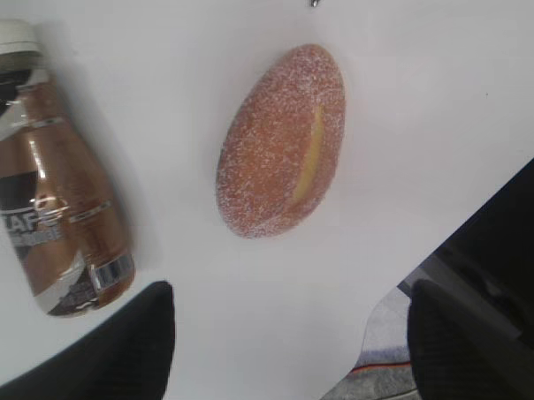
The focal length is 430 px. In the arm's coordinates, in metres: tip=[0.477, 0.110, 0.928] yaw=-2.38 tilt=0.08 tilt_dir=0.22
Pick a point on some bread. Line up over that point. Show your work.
Bread: pixel (279, 154)
Where the gripper would land: (303, 189)
Error right in the image ≈ -0.011 m
Error up in the image ≈ 0.020 m
Image right, in the arm's axes = (cos(yaw), sin(yaw)) = (cos(-2.38), sin(-2.38)) = (-0.724, -0.690)
Image up, in the arm's axes = (-sin(yaw), cos(yaw)) = (0.690, -0.724)
Move = error right × image right + error up × image up = -0.011 × (-0.724, -0.690) + 0.020 × (0.690, -0.724) = (0.022, -0.007) m
New position = tip + move = (0.477, 0.110) + (0.022, -0.007) = (0.499, 0.103) m
Length of the move = √(0.022² + (-0.007)²) = 0.023 m
Already lined up (within 0.02 m)? 0.023 ≥ 0.02, so no
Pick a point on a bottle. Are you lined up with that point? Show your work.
Bottle: pixel (59, 214)
Where the gripper would land: (303, 189)
Error right in the image ≈ -0.130 m
Error up in the image ≈ -0.016 m
Image right, in the arm's axes = (cos(yaw), sin(yaw)) = (cos(-2.38), sin(-2.38)) = (-0.724, -0.690)
Image up, in the arm's axes = (-sin(yaw), cos(yaw)) = (0.690, -0.724)
Move = error right × image right + error up × image up = -0.130 × (-0.724, -0.690) + (-0.016) × (0.690, -0.724) = (0.083, 0.101) m
New position = tip + move = (0.477, 0.110) + (0.083, 0.101) = (0.560, 0.211) m
Length of the move = √(0.083² + 0.101²) = 0.131 m
Lined up (within 0.02 m)? 0.131 ≥ 0.02, so no
